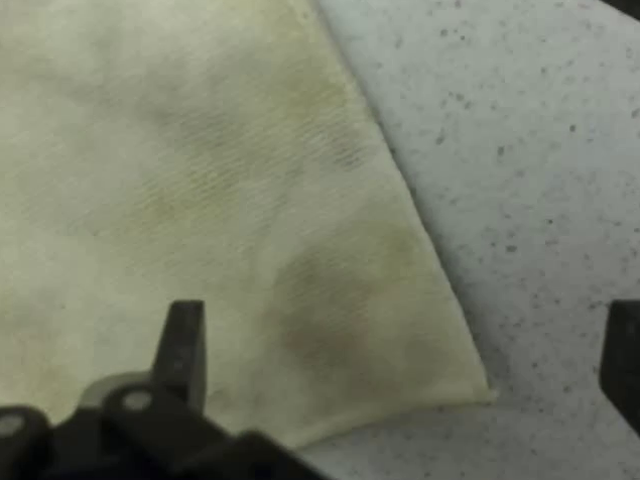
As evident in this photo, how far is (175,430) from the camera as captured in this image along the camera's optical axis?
107 mm

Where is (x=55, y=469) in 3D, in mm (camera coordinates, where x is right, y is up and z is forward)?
(-39, -34, 107)

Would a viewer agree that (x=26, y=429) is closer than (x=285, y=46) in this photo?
Yes

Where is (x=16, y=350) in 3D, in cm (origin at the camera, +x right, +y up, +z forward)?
(-9.6, -3.5, 22.8)

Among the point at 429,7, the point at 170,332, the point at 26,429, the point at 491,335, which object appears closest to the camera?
the point at 26,429

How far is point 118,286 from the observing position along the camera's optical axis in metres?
0.220

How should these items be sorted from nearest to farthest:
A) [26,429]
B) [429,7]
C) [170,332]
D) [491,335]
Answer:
[26,429] → [170,332] → [429,7] → [491,335]

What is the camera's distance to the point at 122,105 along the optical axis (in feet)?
0.659

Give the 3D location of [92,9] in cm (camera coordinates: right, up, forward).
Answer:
(-6.1, 6.1, 19.2)

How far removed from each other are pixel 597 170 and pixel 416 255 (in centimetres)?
5.4

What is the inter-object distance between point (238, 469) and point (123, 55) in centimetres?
13.7

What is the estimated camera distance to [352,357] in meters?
0.227

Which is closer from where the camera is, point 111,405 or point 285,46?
point 111,405

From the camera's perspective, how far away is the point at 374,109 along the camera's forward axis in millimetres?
203

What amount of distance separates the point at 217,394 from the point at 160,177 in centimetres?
7.2

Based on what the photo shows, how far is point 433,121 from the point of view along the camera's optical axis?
0.670 feet

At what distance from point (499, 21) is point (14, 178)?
0.141m

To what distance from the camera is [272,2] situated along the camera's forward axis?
0.191m

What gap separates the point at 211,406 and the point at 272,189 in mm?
74

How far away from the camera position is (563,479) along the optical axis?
0.246m

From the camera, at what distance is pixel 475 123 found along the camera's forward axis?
20.4cm

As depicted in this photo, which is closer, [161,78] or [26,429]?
[26,429]

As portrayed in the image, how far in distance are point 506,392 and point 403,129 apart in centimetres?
8.9
